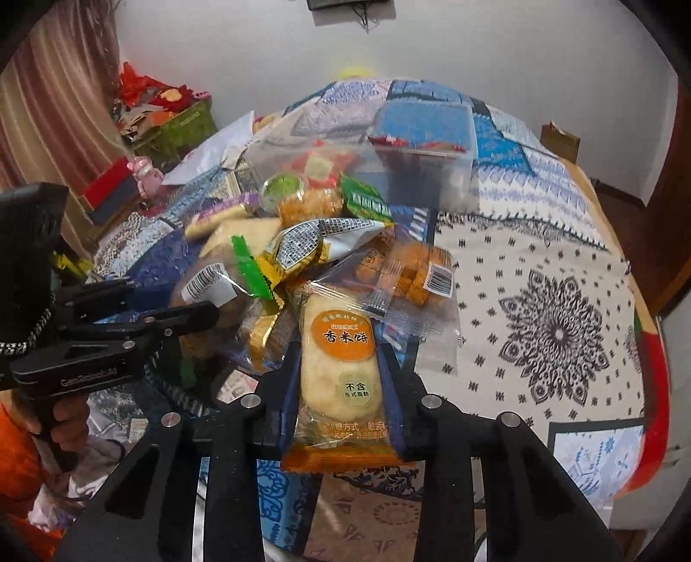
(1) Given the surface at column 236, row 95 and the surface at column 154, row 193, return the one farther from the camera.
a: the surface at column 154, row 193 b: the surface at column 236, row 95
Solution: b
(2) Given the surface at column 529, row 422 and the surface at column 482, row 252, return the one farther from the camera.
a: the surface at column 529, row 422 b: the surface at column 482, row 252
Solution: b
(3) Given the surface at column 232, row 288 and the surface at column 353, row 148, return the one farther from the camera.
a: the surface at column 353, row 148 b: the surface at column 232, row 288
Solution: a
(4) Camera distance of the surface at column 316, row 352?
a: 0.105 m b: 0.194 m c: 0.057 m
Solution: a
